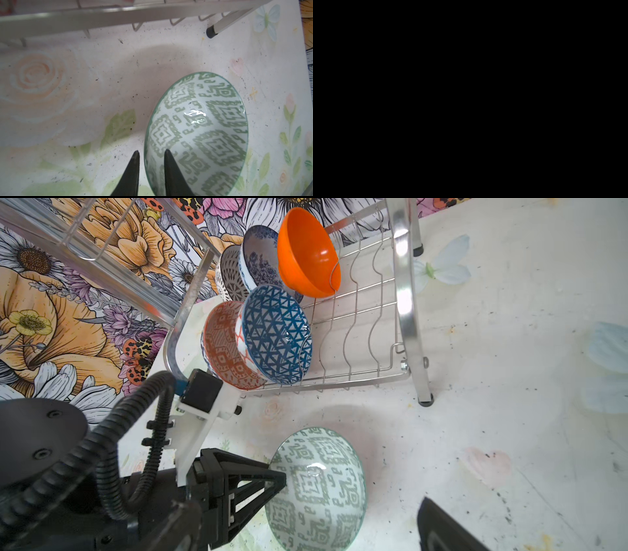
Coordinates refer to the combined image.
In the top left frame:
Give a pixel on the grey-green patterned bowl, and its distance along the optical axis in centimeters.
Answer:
(203, 129), 14.2 centimeters

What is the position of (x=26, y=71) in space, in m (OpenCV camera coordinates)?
(-0.116, -0.020, 0.101)

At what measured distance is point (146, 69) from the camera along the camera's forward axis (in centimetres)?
14.0

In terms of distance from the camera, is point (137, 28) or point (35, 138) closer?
point (35, 138)

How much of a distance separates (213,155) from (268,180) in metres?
0.223

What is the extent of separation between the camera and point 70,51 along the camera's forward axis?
11.3 cm

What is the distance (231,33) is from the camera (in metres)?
0.197

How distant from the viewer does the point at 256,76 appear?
0.220 metres

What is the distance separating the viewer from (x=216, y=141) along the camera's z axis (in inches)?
5.16

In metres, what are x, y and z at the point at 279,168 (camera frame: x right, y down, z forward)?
(0.280, 0.153, 0.243)

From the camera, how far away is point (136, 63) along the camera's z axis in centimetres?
13.6

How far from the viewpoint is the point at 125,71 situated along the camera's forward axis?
0.432 ft

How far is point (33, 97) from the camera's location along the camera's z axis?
0.336ft

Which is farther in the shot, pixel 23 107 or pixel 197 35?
pixel 197 35

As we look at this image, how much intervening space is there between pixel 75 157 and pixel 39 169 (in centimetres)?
3.0

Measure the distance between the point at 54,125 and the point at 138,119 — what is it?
0.083 metres

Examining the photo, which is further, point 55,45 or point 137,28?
point 137,28

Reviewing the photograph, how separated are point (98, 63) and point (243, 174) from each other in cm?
29.3
